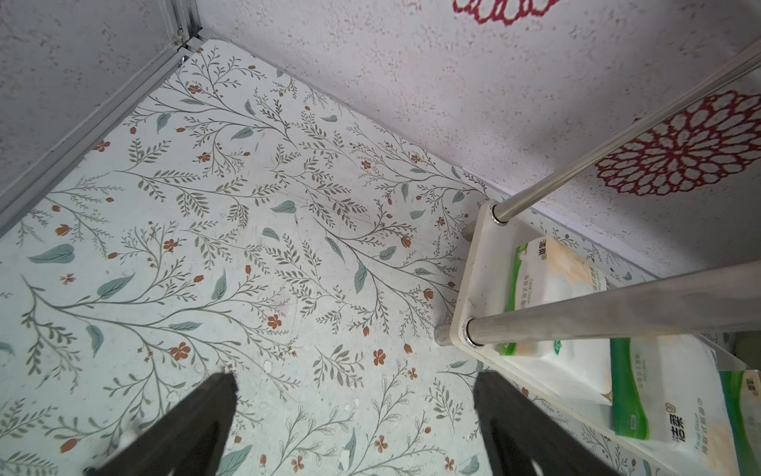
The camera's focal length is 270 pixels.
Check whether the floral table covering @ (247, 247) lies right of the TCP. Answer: No
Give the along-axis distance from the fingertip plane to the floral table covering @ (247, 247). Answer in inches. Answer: 8.3 inches
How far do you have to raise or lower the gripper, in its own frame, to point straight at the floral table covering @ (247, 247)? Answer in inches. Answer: 2.5 inches down
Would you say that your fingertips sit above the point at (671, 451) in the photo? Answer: Yes
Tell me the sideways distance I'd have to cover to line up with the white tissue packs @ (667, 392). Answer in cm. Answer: 30.9 centimeters to the right
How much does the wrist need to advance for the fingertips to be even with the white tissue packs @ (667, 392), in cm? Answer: 11.1 centimeters
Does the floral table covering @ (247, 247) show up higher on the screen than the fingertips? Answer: Yes
